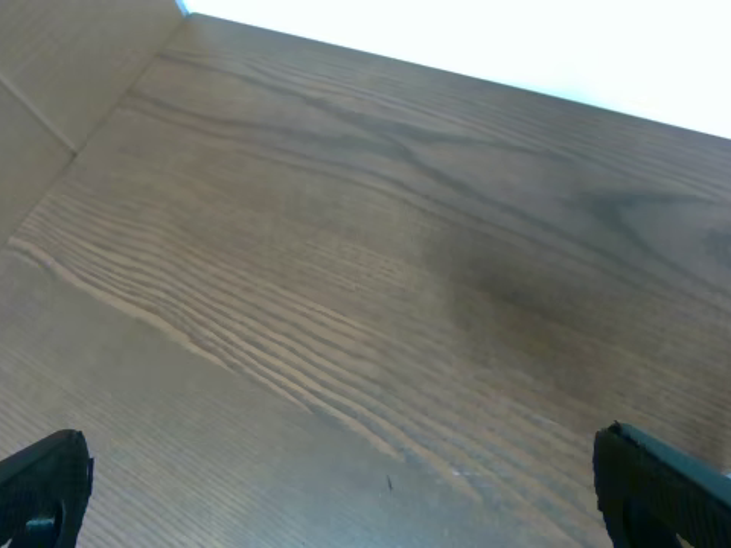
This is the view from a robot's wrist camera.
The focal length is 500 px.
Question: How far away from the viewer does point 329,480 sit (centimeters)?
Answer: 35.7 cm

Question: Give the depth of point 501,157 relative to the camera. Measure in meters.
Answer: 0.447 m

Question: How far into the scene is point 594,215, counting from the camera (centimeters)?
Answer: 41.0 cm

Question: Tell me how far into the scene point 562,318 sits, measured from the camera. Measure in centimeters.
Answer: 37.9 cm

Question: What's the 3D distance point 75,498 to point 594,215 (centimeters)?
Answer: 41.3 cm

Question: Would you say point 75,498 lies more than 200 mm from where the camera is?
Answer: No

